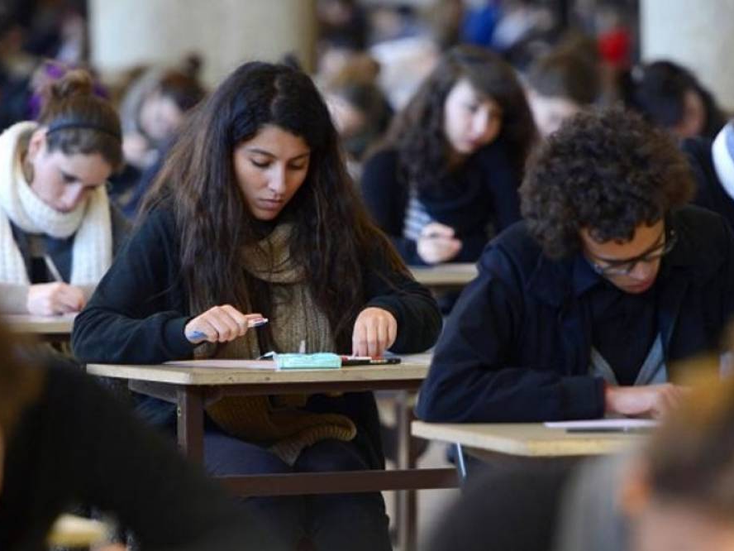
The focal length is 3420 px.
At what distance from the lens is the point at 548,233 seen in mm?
6461

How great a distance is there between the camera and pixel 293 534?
738cm

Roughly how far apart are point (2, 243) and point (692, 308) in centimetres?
305

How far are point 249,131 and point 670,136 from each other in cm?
117

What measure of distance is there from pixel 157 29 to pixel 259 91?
1256cm

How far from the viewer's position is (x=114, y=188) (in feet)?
47.2

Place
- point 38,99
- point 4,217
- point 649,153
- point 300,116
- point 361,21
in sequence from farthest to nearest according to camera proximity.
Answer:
1. point 361,21
2. point 38,99
3. point 4,217
4. point 300,116
5. point 649,153

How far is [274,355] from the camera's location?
24.6ft

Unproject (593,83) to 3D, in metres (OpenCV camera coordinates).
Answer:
(0.94, -0.79, 14.10)

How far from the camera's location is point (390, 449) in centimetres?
1120

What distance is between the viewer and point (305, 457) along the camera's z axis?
7.49m

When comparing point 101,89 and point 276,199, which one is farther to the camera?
point 101,89

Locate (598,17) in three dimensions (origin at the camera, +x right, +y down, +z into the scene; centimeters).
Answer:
(211, -235, 3127)

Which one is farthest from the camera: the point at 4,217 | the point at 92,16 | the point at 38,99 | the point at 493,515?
the point at 92,16

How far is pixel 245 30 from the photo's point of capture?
19.9 m

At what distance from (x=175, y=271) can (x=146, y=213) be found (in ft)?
0.58

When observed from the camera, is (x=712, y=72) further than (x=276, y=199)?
Yes

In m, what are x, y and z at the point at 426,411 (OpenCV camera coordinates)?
(0.11, 0.25, 6.31)

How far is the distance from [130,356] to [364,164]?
462 cm

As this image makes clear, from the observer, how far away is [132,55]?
20.3 metres

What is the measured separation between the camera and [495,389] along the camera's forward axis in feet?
20.6

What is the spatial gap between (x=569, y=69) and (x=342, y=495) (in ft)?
22.2
